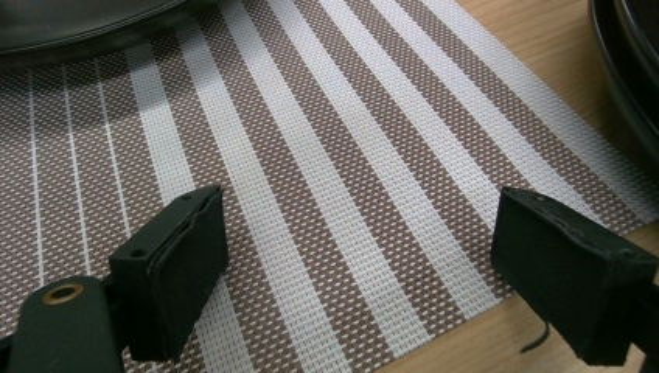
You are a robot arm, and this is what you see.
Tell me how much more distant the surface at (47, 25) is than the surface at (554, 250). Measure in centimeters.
7.4 centimetres
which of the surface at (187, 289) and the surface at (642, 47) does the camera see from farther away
the surface at (642, 47)
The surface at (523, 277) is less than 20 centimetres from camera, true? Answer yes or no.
yes
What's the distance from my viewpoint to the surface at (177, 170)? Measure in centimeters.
11.6 centimetres
